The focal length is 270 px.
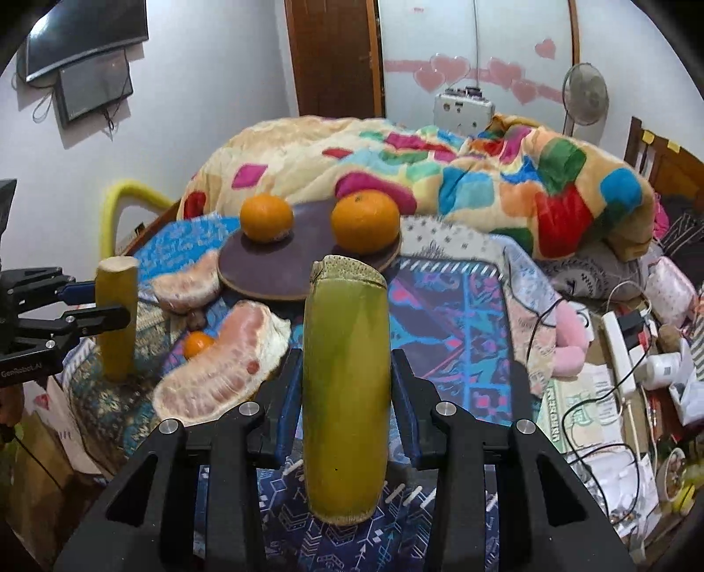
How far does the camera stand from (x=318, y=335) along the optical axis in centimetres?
9.7

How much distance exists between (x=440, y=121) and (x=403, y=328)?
1643 mm

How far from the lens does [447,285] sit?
232 millimetres

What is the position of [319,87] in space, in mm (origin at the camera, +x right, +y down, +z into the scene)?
(-236, -1976, 2090)

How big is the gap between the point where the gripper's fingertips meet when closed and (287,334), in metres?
0.066

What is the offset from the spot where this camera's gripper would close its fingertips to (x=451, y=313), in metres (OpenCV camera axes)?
(0.086, -0.019, 0.080)

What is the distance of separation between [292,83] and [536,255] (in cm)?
275.8

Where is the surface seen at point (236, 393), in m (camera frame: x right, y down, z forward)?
(-0.067, 0.064, 0.153)

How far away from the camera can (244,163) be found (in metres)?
0.631

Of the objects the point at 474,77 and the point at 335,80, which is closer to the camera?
the point at 474,77

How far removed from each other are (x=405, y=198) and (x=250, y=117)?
2026 millimetres

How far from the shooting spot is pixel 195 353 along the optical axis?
0.169 m

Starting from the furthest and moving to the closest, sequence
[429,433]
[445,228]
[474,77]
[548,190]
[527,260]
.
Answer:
[474,77] > [548,190] > [527,260] > [445,228] > [429,433]

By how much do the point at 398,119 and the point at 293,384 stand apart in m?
2.100

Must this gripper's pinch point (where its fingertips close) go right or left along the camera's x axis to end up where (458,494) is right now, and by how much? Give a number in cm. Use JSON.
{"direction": "right", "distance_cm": 2.4}

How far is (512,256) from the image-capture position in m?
0.404

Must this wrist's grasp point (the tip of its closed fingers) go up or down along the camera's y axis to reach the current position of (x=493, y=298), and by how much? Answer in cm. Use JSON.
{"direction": "up", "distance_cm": 3.1}

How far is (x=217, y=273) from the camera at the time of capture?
25.3 cm

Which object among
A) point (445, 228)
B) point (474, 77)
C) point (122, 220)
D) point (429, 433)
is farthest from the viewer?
point (474, 77)

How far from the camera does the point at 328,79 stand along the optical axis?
6.589ft

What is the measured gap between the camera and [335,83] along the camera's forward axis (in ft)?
6.645

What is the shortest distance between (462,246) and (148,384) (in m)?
0.331

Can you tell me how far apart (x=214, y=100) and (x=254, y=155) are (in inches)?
52.78

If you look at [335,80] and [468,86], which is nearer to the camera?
[468,86]

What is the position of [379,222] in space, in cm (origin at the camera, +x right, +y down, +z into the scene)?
(3.1, -6.0, 23.2)

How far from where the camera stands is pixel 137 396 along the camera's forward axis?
0.544 feet

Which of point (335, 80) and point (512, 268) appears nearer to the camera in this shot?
point (512, 268)
